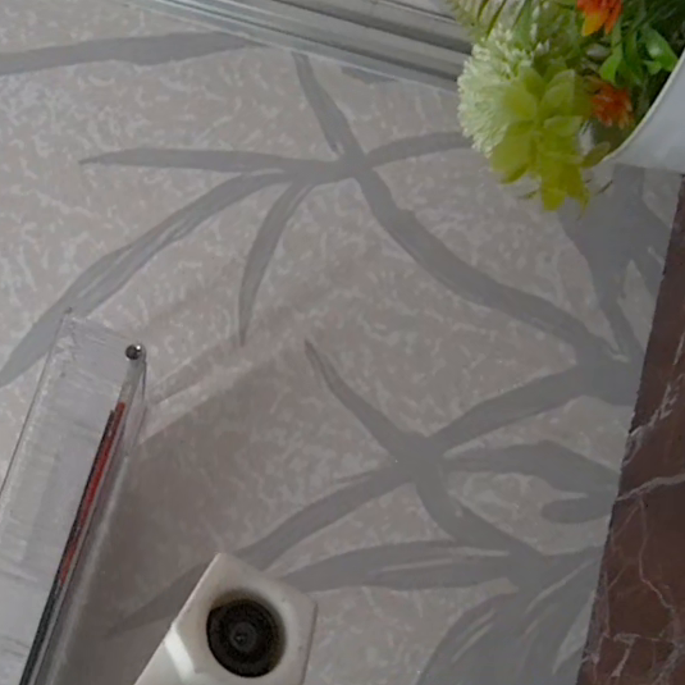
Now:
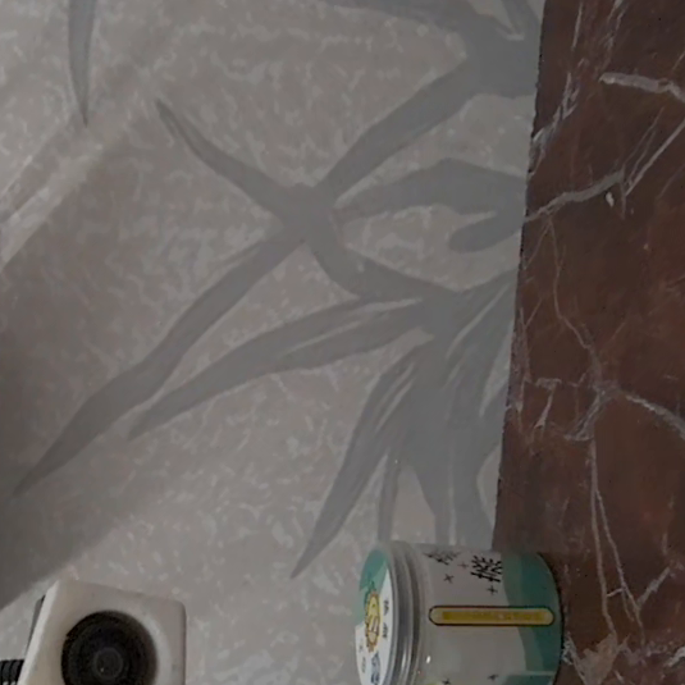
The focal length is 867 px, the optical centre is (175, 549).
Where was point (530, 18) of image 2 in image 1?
[635, 345]
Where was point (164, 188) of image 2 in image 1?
[297, 408]
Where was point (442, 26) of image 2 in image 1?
[557, 335]
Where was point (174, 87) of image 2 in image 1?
[322, 332]
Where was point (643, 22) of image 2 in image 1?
out of view
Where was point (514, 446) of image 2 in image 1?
out of view
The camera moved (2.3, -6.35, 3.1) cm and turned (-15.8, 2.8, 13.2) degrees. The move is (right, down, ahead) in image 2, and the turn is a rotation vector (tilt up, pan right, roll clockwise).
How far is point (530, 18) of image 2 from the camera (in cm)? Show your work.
Match in image 1: (635, 345)
Lens distortion: small, but non-square pixels can throw off triangulation
Depth ~ 55.7 cm
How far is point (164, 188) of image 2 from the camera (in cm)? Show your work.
Match in image 1: (297, 408)
Lens distortion: small, but non-square pixels can throw off triangulation
Depth ~ 56.7 cm
